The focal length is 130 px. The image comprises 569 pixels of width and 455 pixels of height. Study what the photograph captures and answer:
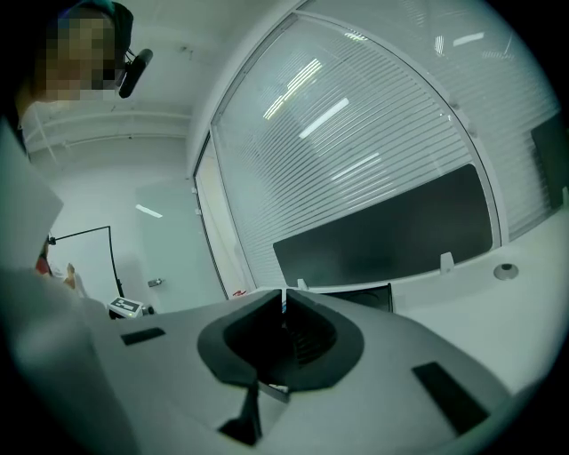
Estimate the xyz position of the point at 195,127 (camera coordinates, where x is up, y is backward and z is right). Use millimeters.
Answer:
(1371, -1428, -1241)

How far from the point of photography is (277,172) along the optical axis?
24.60 inches

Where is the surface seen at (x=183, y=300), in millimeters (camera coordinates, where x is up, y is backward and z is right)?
(-914, -1272, -1210)

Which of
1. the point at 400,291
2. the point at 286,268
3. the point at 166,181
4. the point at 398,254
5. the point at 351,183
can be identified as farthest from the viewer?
the point at 166,181

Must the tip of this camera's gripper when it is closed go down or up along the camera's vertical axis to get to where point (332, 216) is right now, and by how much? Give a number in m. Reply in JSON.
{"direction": "up", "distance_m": 0.086}

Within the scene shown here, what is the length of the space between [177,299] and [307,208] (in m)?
1.815

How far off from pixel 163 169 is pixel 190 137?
0.633 metres

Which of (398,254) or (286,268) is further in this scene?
(286,268)

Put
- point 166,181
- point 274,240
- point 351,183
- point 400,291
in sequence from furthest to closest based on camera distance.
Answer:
1. point 166,181
2. point 274,240
3. point 351,183
4. point 400,291

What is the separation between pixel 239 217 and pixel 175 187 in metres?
1.437

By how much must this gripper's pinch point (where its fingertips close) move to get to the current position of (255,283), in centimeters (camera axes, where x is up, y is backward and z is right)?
(-37.2, -80.9, -19.7)

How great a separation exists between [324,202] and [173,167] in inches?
88.46

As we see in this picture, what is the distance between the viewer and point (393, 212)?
1.026ft

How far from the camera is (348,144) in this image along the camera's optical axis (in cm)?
39.2

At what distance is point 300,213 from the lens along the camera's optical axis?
0.578 metres

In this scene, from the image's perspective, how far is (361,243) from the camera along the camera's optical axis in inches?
15.28

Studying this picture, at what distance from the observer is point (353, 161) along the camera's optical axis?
1.291 feet

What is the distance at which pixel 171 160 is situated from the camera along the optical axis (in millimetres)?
1581

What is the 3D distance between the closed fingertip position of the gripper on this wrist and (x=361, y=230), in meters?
0.373

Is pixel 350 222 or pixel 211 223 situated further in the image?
pixel 211 223

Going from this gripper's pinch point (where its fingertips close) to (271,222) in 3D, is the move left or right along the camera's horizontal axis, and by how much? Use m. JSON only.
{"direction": "left", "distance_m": 0.058}

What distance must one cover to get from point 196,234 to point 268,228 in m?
1.348

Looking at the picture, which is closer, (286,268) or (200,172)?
(286,268)

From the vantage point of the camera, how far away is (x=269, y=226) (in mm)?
718

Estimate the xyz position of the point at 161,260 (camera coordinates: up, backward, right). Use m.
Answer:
(-0.429, -1.257, -1.475)

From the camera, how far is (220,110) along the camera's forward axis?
3.160ft

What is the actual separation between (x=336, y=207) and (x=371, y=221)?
137 millimetres
